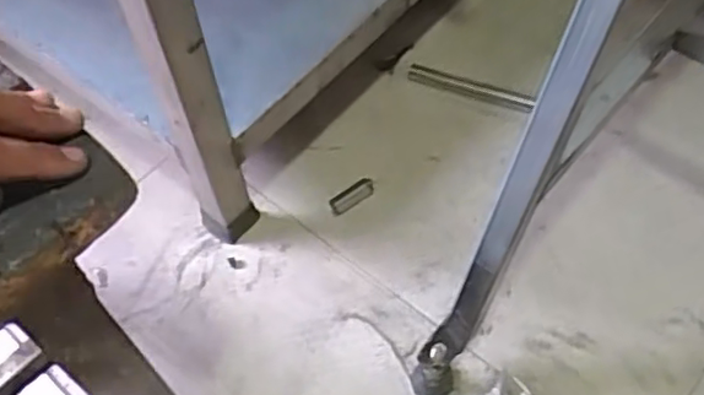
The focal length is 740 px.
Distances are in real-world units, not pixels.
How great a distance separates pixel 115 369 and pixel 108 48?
45.9cm

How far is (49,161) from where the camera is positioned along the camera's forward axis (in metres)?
0.360

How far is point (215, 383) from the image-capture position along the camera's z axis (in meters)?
0.717

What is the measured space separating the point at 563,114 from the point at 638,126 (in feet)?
1.314

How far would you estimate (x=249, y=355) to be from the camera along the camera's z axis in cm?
73.7

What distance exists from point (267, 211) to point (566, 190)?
32.4 centimetres

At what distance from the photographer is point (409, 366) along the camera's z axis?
71.8 centimetres

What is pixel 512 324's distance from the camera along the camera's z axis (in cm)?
73.4

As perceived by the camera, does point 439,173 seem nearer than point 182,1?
No

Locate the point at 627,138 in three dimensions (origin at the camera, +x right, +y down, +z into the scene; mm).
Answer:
(309, -67, 835)

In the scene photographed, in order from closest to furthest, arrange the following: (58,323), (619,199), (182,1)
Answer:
(58,323)
(182,1)
(619,199)

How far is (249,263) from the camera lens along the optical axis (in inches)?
31.24

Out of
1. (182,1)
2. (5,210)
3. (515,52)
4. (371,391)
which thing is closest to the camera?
(5,210)

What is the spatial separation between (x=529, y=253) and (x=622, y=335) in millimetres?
119

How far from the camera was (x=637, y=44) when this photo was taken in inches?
23.31

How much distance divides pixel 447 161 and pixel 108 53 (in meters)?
0.390

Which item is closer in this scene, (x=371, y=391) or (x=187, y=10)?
(x=187, y=10)

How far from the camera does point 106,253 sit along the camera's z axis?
0.810 metres

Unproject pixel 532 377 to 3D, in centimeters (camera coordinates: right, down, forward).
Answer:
(17.2, 17.1, 70.7)

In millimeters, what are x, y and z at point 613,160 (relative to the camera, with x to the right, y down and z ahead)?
(289, -41, 821)

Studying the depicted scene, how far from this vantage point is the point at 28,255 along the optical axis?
359 mm

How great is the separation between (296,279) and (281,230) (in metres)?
0.061
